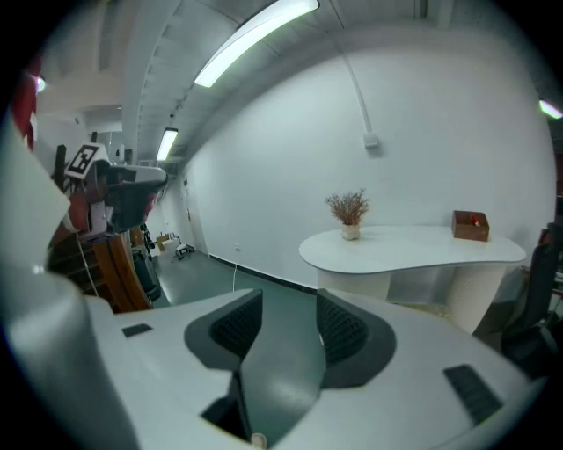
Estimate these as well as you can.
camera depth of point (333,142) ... 0.87 metres
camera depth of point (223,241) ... 2.08 metres
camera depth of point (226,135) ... 1.52 metres
